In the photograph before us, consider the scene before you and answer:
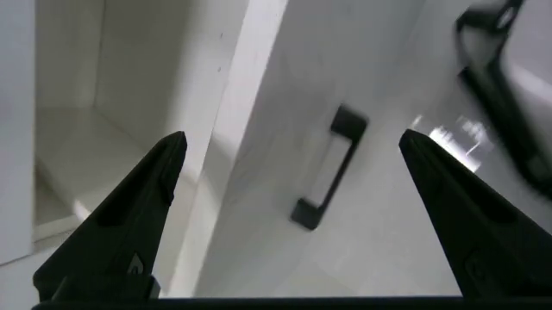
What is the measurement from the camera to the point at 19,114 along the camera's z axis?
21.5 cm

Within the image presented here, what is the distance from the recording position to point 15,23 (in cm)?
19.1

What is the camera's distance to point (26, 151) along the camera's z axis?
229 mm

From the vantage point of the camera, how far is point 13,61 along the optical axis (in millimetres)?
199

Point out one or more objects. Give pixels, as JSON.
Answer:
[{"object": "black drawer handle", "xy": [348, 124]}]

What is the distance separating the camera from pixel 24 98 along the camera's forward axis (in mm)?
213

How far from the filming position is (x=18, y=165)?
230 mm

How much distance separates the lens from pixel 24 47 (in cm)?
19.9
